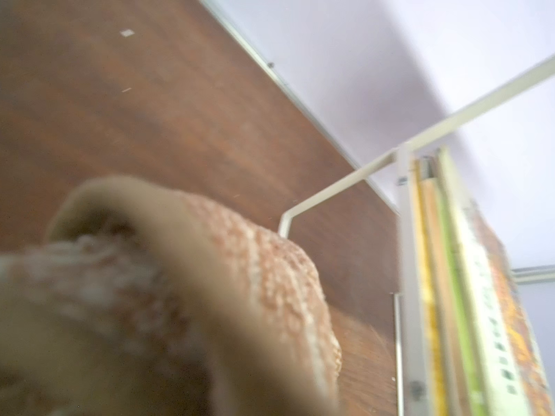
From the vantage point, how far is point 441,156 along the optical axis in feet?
0.59

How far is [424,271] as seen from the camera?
13.6cm

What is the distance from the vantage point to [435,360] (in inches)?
4.47

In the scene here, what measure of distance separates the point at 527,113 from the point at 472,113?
0.34 metres

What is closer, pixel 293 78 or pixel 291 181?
pixel 291 181

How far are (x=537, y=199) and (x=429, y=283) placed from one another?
1.863 ft

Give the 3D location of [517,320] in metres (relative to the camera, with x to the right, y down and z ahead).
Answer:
(0.226, 0.099, 0.202)

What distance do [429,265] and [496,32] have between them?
0.34 meters

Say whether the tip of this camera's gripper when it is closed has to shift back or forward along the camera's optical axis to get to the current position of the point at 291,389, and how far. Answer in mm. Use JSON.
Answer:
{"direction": "back", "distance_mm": 35}

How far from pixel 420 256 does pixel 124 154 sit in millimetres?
238

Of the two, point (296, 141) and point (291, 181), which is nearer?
point (291, 181)

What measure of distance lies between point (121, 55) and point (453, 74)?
0.42m

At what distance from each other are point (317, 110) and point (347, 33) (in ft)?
0.39

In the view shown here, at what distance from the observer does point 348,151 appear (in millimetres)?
470

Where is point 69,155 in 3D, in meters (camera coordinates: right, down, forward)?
(-0.152, -0.036, 0.181)

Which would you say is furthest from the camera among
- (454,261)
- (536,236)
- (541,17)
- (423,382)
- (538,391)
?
(536,236)

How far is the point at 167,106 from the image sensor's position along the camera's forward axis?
245 millimetres

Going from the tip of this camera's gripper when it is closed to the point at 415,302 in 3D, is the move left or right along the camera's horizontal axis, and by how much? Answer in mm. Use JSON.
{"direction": "right", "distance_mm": 73}

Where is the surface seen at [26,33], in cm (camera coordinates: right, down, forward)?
(-18.7, -12.2, 19.0)

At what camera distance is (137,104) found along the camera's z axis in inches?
8.91

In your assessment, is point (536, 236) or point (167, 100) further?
point (536, 236)

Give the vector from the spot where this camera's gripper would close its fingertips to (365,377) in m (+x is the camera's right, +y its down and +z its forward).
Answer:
(0.115, 0.162, 0.210)

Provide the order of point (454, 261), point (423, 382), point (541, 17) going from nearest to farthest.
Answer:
point (423, 382) < point (454, 261) < point (541, 17)

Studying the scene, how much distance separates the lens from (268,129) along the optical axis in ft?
1.10

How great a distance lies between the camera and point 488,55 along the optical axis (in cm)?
31.2

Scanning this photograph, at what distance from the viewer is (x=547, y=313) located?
528 mm

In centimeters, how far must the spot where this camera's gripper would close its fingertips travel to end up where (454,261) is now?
12.5
